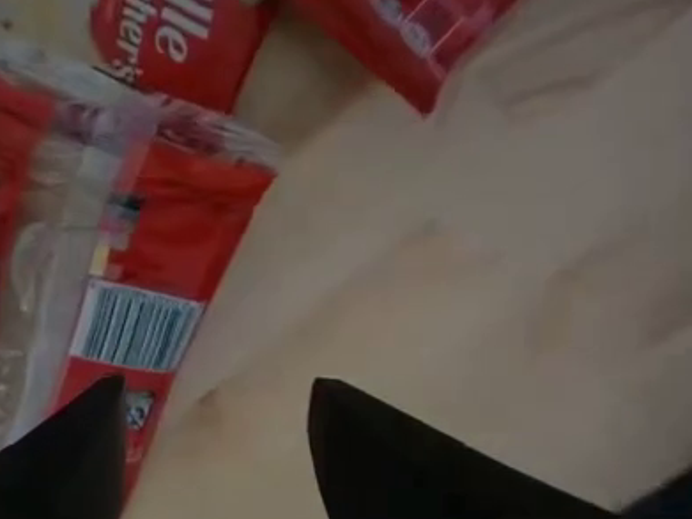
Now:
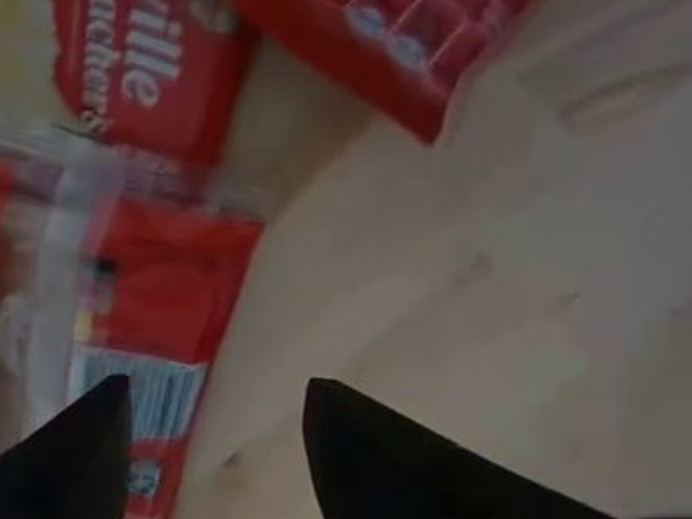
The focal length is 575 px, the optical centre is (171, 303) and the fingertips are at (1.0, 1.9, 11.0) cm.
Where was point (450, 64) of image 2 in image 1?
[447, 52]
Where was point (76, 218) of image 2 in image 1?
[110, 157]
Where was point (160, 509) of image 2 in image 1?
[143, 440]
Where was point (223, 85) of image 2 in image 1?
[245, 51]
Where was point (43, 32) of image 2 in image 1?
out of view
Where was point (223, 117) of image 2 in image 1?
[241, 79]
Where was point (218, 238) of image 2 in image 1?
[235, 184]
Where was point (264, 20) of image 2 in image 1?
out of view
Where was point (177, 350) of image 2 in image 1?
[183, 287]
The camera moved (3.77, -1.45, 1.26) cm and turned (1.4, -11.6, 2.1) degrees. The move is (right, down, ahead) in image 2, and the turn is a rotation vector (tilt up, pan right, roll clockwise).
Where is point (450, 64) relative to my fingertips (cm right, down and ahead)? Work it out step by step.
Match in image 1: (447, 52)
Lens distortion: small
Corrected for the turn = (447, 52) rotated by (-1.4, 11.6, -2.1) degrees = (593, 24)
Shift in x = 593 - 450 = 143 px
Pixels from centre = 593 - 171 = 422 px
Depth = (focal length * move right - pixels from centre * move ahead) / shift = (575 * 3.77 - 422 * 1.26) / 143 = (2167.75 - 531.72) / 143 = 1636.03 / 143 = 11.4 cm
Right of the camera = (x - centre x) * depth / focal length = (450 - 171) * 11.4 / 575 = 5.5 cm
Down from the camera = (y - centre y) * depth / focal length = (64 - 303) * 11.4 / 575 = -4.7 cm
From the fingertips = (right, down, depth) - fingertips = (5.5, -4.7, 11.4) - (1.0, 1.9, 11.0) = (4.5, -6.6, 0.4) cm
Between the fingers? no
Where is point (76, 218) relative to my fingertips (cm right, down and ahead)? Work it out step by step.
Match in image 1: (110, 157)
Lens distortion: small
Corrected for the turn = (110, 157) rotated by (-1.4, 11.6, -2.1) degrees = (222, 172)
Shift in x = 222 - 76 = 146 px
Pixels from centre = 222 - 171 = 51 px
Depth = (focal length * move right - pixels from centre * move ahead) / shift = (575 * 3.77 - 51 * 1.26) / 146 = (2167.75 - 64.26) / 146 = 2103.49 / 146 = 14.4 cm
Right of the camera = (x - centre x) * depth / focal length = (76 - 171) * 14.4 / 575 = -2.4 cm
Down from the camera = (y - centre y) * depth / focal length = (218 - 303) * 14.4 / 575 = -2.1 cm
From the fingertips = (right, down, depth) - fingertips = (-2.4, -2.1, 14.4) - (1.0, 1.9, 11.0) = (-3.4, -4.0, 3.4) cm
Between the fingers? no
